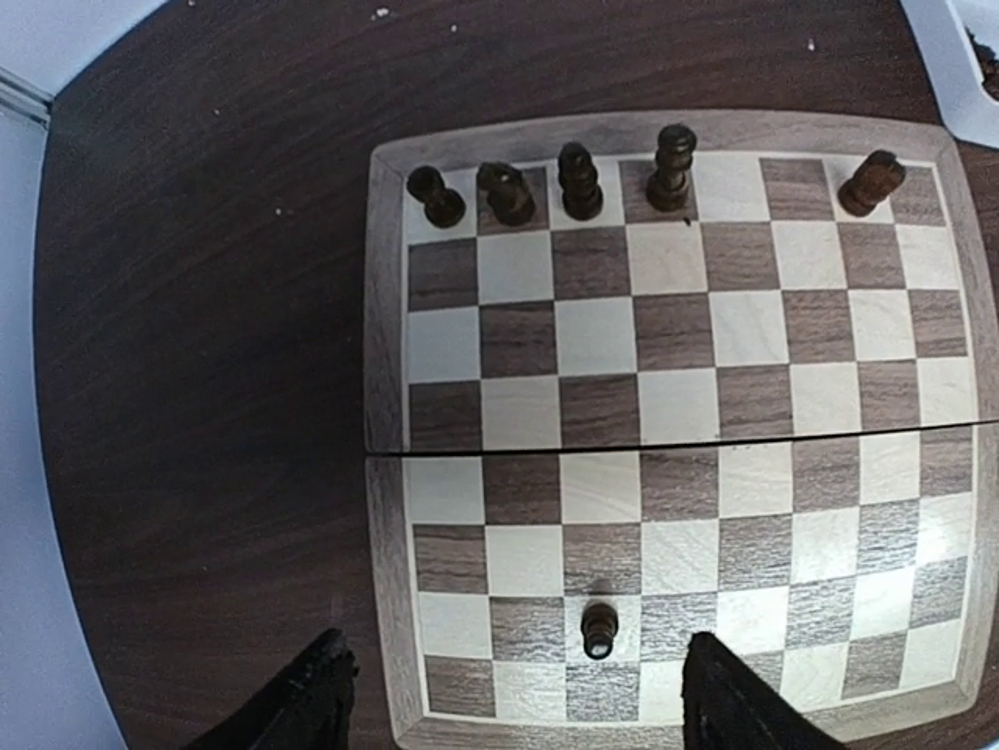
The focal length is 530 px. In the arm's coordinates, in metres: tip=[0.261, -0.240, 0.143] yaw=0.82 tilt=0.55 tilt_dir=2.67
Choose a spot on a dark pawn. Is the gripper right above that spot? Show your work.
Dark pawn: at (442, 202)
Going straight down, the gripper lands at: (564, 555)
Offset right in the picture ≈ -0.045 m
Offset up in the picture ≈ 0.138 m
Picture right, in the arm's axes = (cos(yaw), sin(yaw)) = (cos(0.82), sin(0.82)) = (0.682, 0.731)
Picture up, in the arm's axes = (-sin(yaw), cos(yaw)) = (-0.731, 0.682)
Move = offset right × picture right + offset up × picture up = -0.045 × (0.682, 0.731) + 0.138 × (-0.731, 0.682) = (-0.132, 0.061) m
Target = tip + move = (0.261, -0.240) + (-0.132, 0.061) = (0.129, -0.179) m
Distance to move = √((-0.132)² + 0.061²) = 0.145 m
Lined up (within 0.02 m)? 0.145 ≥ 0.02, so no
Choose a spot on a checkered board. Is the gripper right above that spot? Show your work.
Checkered board: at (712, 414)
Going straight down, the gripper lands at: (564, 555)
Offset right in the picture ≈ 0.057 m
Offset up in the picture ≈ 0.055 m
Picture right, in the arm's axes = (cos(yaw), sin(yaw)) = (cos(0.82), sin(0.82)) = (0.682, 0.731)
Picture up, in the arm's axes = (-sin(yaw), cos(yaw)) = (-0.731, 0.682)
Move = offset right × picture right + offset up × picture up = 0.057 × (0.682, 0.731) + 0.055 × (-0.731, 0.682) = (-0.001, 0.079) m
Target = tip + move = (0.261, -0.240) + (-0.001, 0.079) = (0.260, -0.161) m
Distance to move = √((-0.001)² + 0.079²) = 0.079 m
Lined up (within 0.02 m)? 0.079 ≥ 0.02, so no
